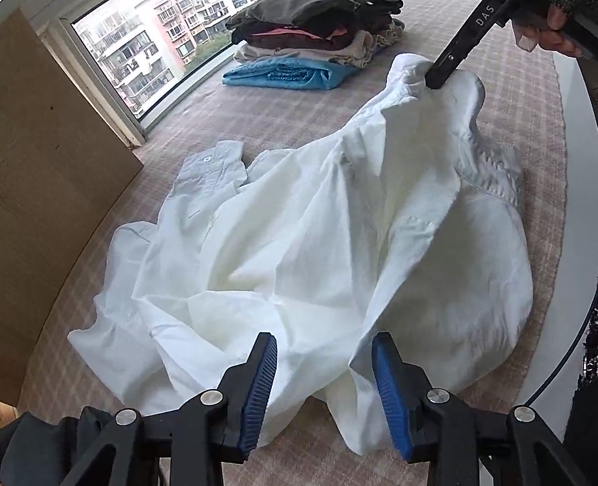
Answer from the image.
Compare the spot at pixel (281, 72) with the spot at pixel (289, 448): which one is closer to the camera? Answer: The spot at pixel (289, 448)
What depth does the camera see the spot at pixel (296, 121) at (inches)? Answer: About 14.9 inches
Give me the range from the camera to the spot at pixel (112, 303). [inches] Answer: About 11.3 inches
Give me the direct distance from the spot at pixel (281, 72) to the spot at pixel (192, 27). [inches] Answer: About 11.8 inches
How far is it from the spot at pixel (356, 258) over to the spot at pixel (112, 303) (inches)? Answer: About 11.3 inches
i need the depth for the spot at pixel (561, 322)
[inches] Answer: About 6.6 inches
